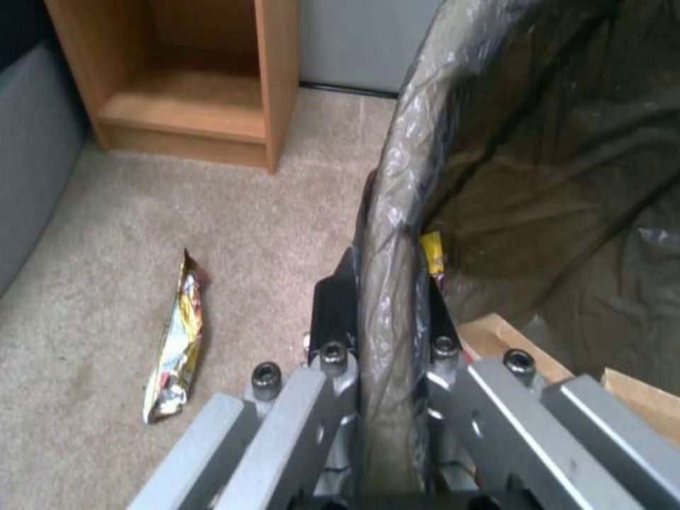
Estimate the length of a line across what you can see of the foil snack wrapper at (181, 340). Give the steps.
True size: about 6.2 cm
Edge pixels: (163, 335), (201, 346)
Apparent size = sqrt((201 - 163)^2 + (346 - 335)^2) = 40 px
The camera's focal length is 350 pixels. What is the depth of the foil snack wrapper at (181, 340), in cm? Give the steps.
Depth = focal length * true size / apparent size = 350 * 6.2 / 40 = 54.2 cm
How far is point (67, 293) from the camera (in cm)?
57.2
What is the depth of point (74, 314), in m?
0.55
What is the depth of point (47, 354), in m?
0.51
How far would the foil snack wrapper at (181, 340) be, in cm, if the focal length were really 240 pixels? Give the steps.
Depth = focal length * true size / apparent size = 240 * 6.2 / 40 = 37.2 cm
